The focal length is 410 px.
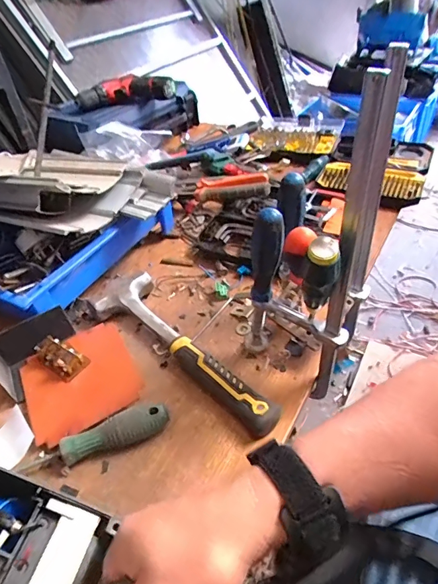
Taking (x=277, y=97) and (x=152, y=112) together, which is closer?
(x=152, y=112)

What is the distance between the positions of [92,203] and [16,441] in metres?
0.310

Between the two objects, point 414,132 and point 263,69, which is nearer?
point 414,132

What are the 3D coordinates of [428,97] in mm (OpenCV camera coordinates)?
(962, -892, 1895)

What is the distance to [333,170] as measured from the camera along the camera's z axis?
75.1 centimetres

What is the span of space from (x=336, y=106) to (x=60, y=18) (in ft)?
3.947

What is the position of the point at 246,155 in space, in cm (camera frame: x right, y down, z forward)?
(5.7, -28.2, 85.5)

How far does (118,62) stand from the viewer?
1.738 metres

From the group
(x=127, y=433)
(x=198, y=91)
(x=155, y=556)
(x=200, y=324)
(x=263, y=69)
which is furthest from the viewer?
(x=263, y=69)

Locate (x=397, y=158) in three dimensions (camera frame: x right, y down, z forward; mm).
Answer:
(338, -252, 779)

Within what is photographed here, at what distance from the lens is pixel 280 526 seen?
22.3cm

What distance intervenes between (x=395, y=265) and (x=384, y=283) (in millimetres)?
96

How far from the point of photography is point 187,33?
6.546 ft

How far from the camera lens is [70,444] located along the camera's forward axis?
409mm

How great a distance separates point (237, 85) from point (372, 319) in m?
1.430

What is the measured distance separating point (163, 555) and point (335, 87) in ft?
9.046

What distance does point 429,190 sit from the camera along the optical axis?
1.880 meters

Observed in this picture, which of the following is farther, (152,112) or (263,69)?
(263,69)

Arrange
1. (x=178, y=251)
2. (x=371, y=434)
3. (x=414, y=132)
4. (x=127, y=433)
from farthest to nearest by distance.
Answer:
1. (x=414, y=132)
2. (x=178, y=251)
3. (x=127, y=433)
4. (x=371, y=434)

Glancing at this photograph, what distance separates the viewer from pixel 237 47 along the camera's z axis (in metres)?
2.264

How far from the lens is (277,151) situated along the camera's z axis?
32.91 inches

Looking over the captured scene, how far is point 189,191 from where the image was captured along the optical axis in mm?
736

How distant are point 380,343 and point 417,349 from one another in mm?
112
